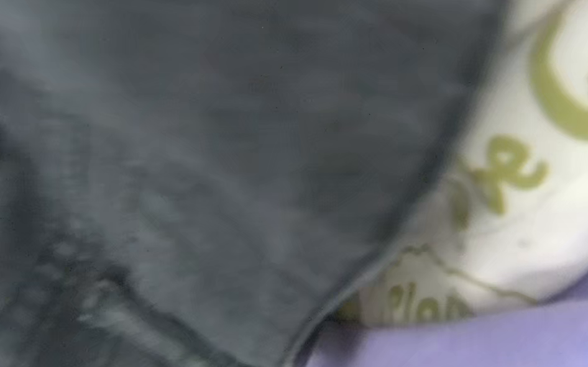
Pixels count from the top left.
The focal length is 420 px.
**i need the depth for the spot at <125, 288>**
12.0 cm

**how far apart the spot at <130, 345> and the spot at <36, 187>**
4.9 cm

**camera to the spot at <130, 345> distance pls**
11.9 cm

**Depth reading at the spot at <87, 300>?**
12.0 cm

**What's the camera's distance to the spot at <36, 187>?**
11.8 cm

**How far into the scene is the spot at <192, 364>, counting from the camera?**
12.0 cm

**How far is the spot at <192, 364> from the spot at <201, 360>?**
0.3 cm

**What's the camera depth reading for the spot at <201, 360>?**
12.0 cm

